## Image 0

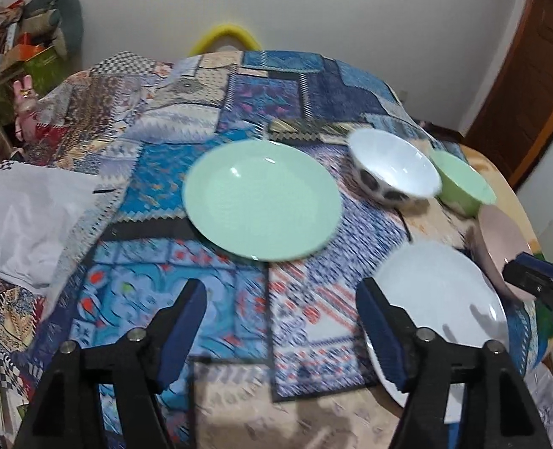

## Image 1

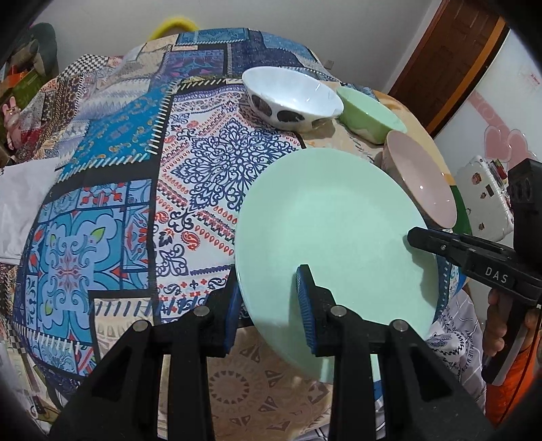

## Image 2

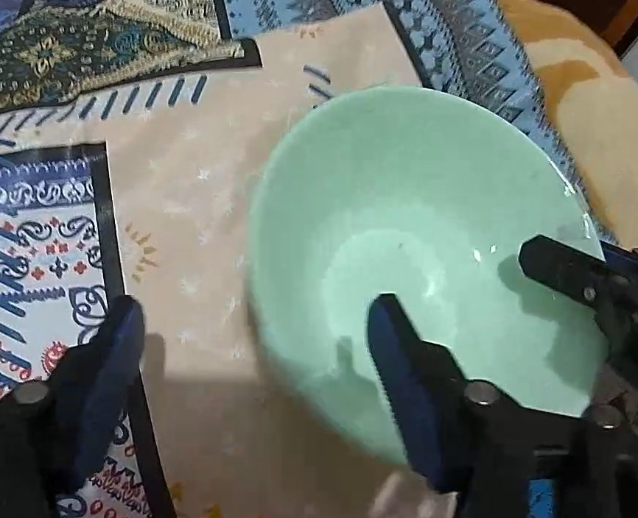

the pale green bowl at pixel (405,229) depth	178 mm.
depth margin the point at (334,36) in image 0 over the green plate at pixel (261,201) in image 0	915 mm.
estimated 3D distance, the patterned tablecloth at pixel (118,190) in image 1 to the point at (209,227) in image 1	111 mm.
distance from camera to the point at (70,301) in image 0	191 mm.
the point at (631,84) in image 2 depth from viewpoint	256 mm.
